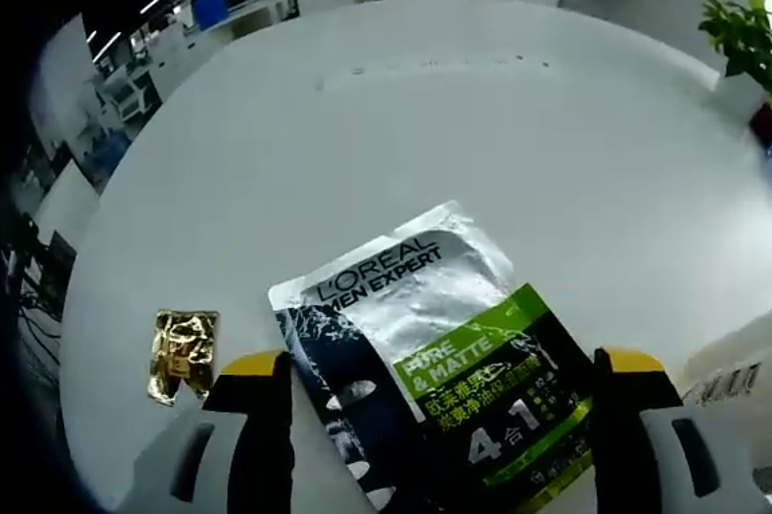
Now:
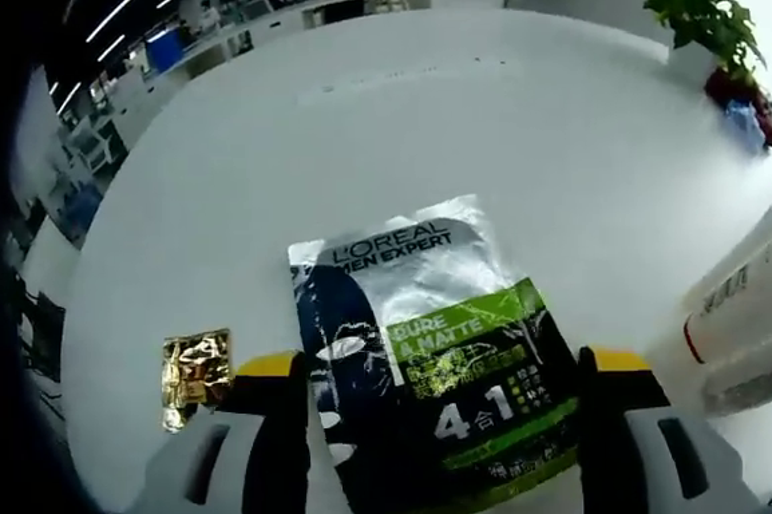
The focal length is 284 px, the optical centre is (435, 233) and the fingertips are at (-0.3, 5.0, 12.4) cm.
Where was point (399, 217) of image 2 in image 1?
[382, 237]
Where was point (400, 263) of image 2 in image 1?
[392, 290]
